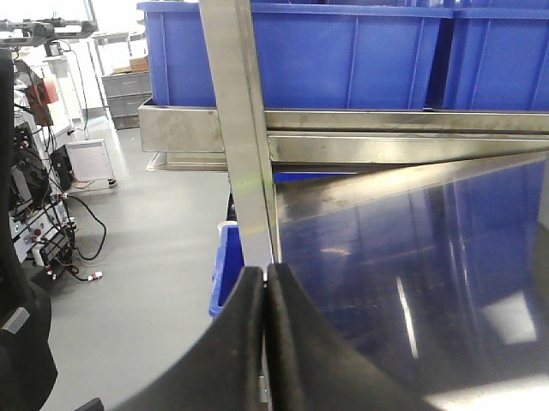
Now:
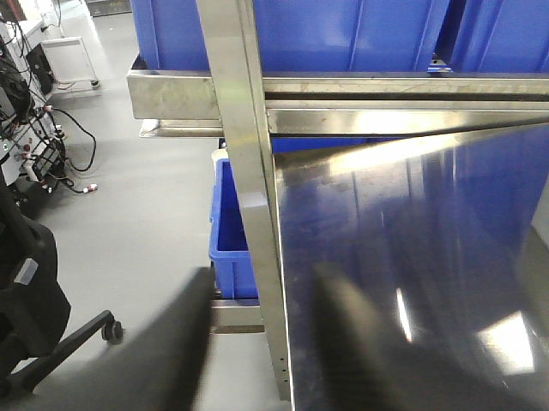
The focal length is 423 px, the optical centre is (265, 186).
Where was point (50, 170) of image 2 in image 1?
[57, 256]
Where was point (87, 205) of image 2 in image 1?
[90, 293]
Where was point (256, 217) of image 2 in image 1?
[257, 251]
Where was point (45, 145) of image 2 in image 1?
[57, 230]
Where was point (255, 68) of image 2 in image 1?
[257, 96]
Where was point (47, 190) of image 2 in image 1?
[51, 277]
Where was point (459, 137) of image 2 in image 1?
[457, 164]
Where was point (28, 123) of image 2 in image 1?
[43, 209]
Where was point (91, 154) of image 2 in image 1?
[99, 244]
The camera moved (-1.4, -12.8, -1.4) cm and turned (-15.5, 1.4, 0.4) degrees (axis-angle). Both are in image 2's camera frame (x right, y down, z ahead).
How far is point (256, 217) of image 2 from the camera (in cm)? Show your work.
Same point in image 1: (257, 251)
Lens distortion: small
With the camera's turn undone = (257, 251) rotated by (15.5, -1.4, -0.4) degrees = (247, 136)
Parallax in y = 136 - 217 = -81 px
Pixels from centre = 136 - 186 = -50 px
Depth = (focal length * move down - pixels from centre * move ahead) / parallax = (423 * (-12.8) - (-50) * (-1.4)) / (-81) = (-5414.4 - 70) / (-81) = -5484.4 / (-81) = 67.7 cm
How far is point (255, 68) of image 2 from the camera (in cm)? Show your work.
Same point in image 1: (257, 96)
Lens distortion: small
With the camera's turn undone = (257, 96) rotated by (15.5, -1.4, -0.4) degrees = (244, -34)
Parallax in y = -34 - 68 = -102 px
Pixels from centre = -34 - 186 = -220 px
Depth = (focal length * move down - pixels from centre * move ahead) / parallax = (423 * (-12.8) - (-220) * (-1.4)) / (-102) = (-5414.4 - 308) / (-102) = -5722.4 / (-102) = 56.1 cm
